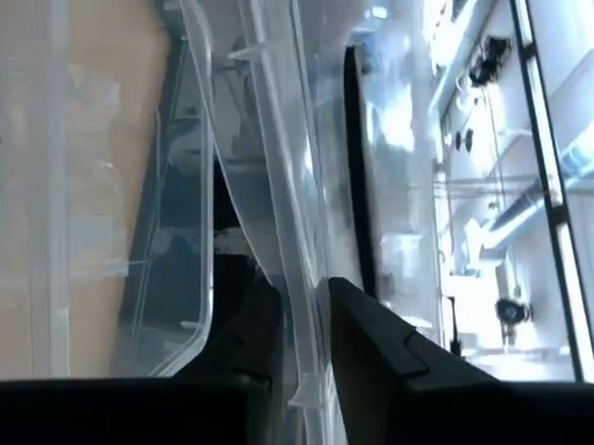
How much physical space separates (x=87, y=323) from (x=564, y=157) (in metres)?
2.995

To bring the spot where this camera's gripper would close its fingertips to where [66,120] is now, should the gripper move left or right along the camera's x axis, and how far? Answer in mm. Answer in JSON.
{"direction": "left", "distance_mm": 218}

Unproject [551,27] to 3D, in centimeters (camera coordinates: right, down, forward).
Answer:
(168.2, -129.5, 279.4)

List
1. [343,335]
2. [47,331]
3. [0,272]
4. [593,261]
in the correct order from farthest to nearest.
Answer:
[593,261]
[47,331]
[0,272]
[343,335]

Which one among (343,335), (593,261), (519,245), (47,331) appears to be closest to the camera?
(343,335)

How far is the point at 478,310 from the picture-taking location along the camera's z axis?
3.060 m

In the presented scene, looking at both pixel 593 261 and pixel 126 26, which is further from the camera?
pixel 593 261

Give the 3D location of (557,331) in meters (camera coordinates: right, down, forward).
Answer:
(1.643, 0.695, 2.657)

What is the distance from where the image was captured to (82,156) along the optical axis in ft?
1.262

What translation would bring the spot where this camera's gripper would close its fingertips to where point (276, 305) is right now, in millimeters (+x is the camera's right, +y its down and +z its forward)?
(-7, -2, -25)

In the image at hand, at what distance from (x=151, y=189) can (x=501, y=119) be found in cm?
314.3

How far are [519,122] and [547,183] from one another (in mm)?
530

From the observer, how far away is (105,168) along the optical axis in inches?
16.88

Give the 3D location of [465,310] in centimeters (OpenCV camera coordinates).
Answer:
(126.2, 66.7, 311.9)

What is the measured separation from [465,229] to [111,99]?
316.9 centimetres

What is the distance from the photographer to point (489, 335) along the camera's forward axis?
299.6 centimetres

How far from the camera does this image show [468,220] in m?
3.210

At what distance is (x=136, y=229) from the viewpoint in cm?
49.8

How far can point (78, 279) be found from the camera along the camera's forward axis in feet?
1.247

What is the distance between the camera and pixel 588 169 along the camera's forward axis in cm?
255.0

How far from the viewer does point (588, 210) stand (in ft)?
8.348

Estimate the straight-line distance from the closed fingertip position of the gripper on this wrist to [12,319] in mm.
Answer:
297

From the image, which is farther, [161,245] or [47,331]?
[161,245]

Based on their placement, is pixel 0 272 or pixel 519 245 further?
pixel 519 245

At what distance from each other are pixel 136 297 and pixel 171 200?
13.5 cm

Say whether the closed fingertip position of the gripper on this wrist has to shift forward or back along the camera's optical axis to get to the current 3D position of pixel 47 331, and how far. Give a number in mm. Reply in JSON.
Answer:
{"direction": "forward", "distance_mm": 225}

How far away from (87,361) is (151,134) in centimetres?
30.5
